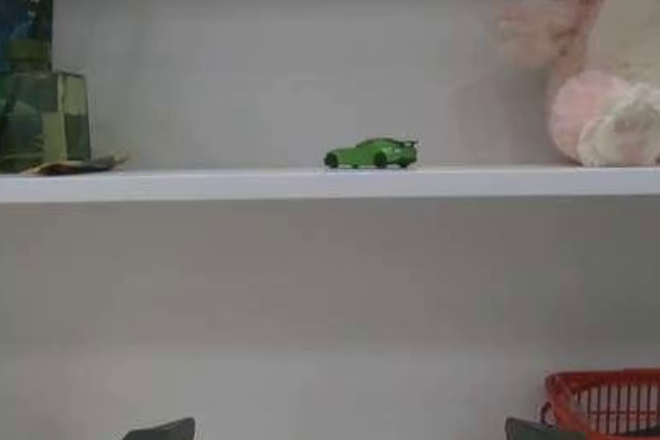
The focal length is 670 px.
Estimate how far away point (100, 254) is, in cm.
74.0
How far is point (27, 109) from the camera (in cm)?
58.8
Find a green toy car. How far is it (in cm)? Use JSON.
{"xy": [379, 154], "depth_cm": 53.4}
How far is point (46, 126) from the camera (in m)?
0.589
